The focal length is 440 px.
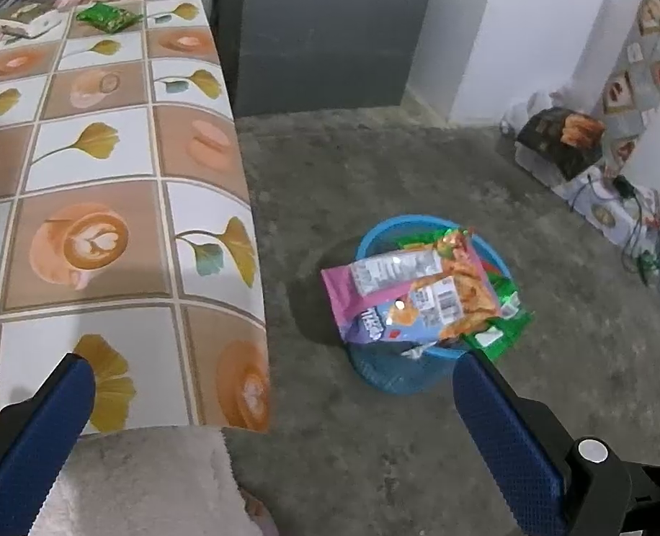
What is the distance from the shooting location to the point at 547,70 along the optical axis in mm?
1356

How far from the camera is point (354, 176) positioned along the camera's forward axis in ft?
3.62

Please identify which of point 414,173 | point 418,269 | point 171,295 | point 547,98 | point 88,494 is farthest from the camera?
point 547,98

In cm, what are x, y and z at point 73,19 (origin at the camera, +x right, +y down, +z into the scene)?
(-33.6, -33.1, 45.2)

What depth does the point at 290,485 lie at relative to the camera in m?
0.61

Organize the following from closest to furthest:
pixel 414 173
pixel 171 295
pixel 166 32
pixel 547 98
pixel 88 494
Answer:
pixel 88 494, pixel 171 295, pixel 166 32, pixel 414 173, pixel 547 98

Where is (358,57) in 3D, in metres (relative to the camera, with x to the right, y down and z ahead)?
(0.094, -0.600, 1.180)

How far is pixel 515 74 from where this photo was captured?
1.32 metres

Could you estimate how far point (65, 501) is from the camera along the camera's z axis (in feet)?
0.55

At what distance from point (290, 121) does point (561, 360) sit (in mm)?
940

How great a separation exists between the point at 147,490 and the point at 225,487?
13.8 centimetres

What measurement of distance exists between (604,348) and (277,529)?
0.81 m

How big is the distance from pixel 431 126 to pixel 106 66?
1.15 metres

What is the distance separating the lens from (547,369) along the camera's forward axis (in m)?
0.83

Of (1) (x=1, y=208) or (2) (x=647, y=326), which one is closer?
(1) (x=1, y=208)

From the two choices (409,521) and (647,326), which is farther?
(647,326)

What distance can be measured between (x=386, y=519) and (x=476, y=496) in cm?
16.1

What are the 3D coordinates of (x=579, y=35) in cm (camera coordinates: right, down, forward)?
(94.4, -81.4, 127.4)

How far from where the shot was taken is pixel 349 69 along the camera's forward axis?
1.20 meters

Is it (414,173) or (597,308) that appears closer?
(597,308)

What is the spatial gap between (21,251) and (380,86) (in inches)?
49.52

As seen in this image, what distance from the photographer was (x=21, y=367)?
0.17m

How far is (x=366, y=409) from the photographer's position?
0.71m
